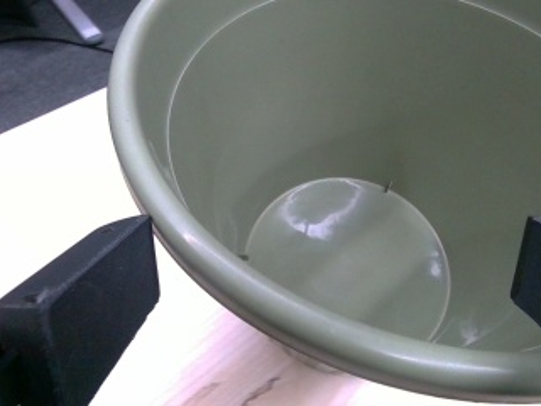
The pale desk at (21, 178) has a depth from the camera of 35.0 cm.
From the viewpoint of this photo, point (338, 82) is 20.0 cm away.
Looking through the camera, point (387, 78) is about 19.7 cm away.
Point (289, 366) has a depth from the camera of 25.5 cm.
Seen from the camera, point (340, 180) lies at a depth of 22.3 cm.
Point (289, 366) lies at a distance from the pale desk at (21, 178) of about 29.0 cm.
